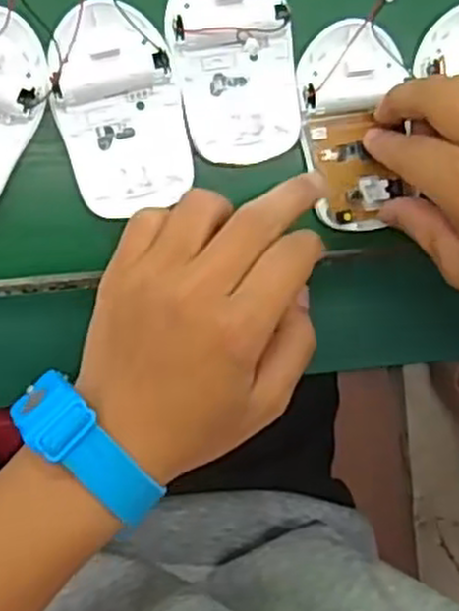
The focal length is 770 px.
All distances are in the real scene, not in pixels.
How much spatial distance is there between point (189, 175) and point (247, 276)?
72 millimetres

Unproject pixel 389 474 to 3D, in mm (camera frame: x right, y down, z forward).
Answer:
(242, 254, 1218)

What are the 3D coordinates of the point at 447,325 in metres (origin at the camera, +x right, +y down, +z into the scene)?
(0.108, 0.009, 0.390)

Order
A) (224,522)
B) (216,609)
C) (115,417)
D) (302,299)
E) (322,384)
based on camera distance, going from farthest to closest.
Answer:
(322,384) > (224,522) > (216,609) > (302,299) > (115,417)

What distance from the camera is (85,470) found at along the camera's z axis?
12.04 inches

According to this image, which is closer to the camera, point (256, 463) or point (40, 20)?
point (40, 20)

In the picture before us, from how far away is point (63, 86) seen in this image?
326mm

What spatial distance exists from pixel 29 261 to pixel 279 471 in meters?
0.267

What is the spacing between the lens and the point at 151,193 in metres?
0.351

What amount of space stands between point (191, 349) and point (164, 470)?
5.6 centimetres

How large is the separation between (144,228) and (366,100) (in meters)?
0.120

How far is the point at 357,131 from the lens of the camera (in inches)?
14.13

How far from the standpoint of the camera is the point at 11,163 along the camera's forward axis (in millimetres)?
342

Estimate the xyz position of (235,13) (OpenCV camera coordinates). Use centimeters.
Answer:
(0.3, -13.3, 33.8)

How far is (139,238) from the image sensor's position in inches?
12.68

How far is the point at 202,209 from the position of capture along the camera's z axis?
12.38 inches

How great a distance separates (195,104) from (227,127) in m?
0.019

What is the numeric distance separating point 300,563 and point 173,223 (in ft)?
0.756

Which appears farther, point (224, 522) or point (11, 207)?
point (224, 522)

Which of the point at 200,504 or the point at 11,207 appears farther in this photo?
the point at 200,504

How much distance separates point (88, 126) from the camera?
1.133ft

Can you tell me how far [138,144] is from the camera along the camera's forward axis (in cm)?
34.9

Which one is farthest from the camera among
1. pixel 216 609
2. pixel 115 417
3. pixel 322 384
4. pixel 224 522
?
pixel 322 384
